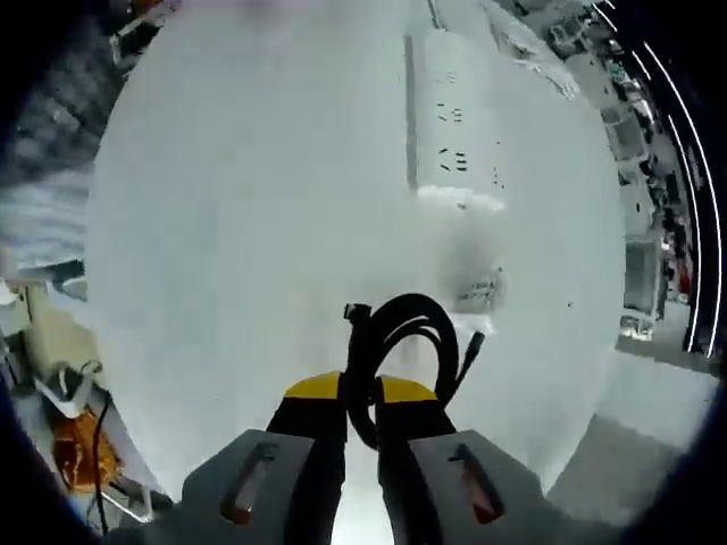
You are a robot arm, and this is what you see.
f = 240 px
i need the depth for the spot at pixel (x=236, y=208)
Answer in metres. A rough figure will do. 0.15 metres
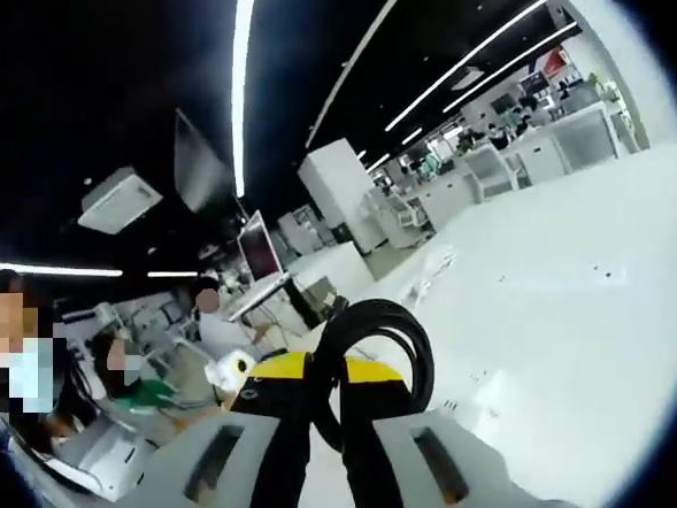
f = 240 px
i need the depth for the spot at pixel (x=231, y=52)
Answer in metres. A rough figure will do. 1.49 metres
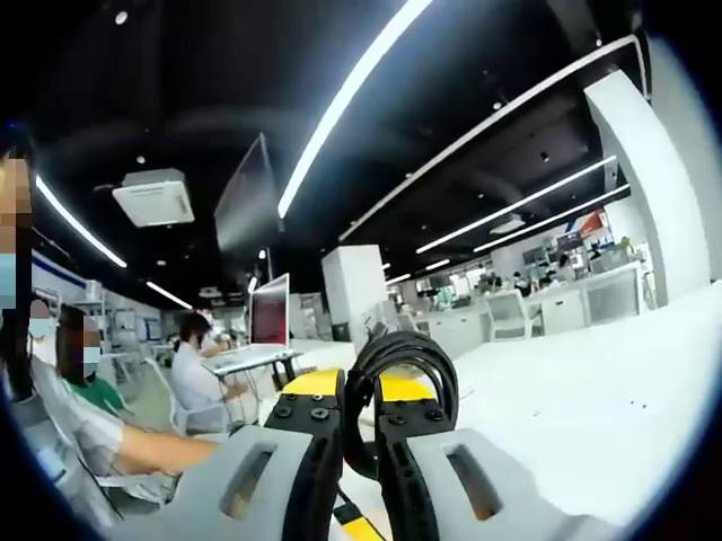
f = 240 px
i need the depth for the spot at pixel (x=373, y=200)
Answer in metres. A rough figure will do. 3.61 metres
